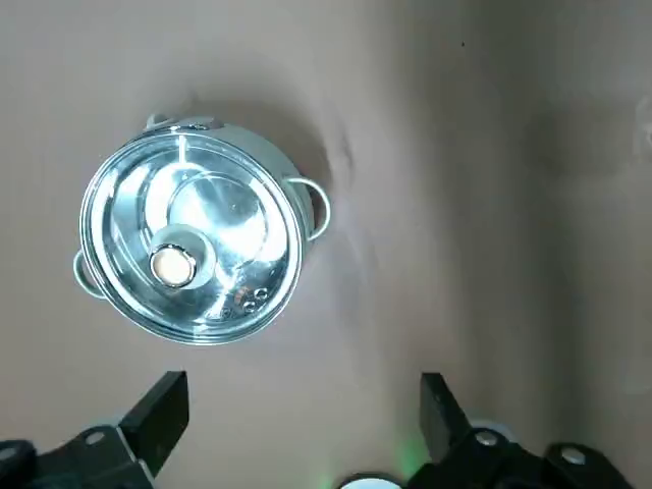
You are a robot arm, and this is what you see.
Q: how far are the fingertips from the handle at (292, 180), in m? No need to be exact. Roughly 0.33 metres.
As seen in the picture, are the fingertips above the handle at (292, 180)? No.
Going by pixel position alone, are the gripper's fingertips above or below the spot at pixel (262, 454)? The gripper's fingertips appear above the spot at pixel (262, 454) in the picture.
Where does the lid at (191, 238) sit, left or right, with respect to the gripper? Looks like left.
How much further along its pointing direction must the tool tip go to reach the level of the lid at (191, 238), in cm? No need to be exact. 25 centimetres in the pointing direction.
